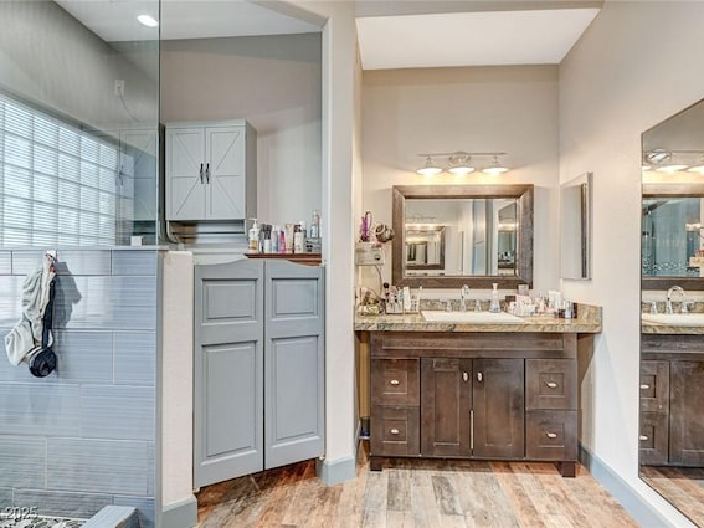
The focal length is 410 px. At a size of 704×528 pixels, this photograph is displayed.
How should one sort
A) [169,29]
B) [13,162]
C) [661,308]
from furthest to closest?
1. [169,29]
2. [13,162]
3. [661,308]

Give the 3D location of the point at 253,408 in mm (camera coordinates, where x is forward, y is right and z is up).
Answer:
(2325, -543, -801)

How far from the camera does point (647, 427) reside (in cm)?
201

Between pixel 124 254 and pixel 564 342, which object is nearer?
pixel 124 254

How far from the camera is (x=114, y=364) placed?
1.95 metres

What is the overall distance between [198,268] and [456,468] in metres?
2.02

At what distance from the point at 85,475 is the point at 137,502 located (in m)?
0.28

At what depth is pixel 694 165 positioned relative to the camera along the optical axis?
170 cm

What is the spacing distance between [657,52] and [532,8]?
875mm

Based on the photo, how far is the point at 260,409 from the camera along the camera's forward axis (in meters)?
2.34

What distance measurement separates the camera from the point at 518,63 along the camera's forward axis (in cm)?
315

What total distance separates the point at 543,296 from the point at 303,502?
2.23m

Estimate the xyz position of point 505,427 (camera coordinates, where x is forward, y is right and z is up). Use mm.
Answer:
(2575, 970, -1030)

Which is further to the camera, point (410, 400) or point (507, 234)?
point (507, 234)

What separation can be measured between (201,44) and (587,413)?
3.87 m

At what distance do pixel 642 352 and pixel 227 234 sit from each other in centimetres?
279

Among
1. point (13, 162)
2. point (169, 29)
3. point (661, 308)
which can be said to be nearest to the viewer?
point (661, 308)

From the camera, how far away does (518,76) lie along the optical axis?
319 cm

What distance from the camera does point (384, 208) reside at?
3314mm

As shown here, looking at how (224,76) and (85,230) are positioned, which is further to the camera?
(224,76)

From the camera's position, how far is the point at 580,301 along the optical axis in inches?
109

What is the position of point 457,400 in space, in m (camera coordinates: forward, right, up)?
(2.61, 0.67, -0.87)

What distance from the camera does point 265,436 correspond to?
235 centimetres
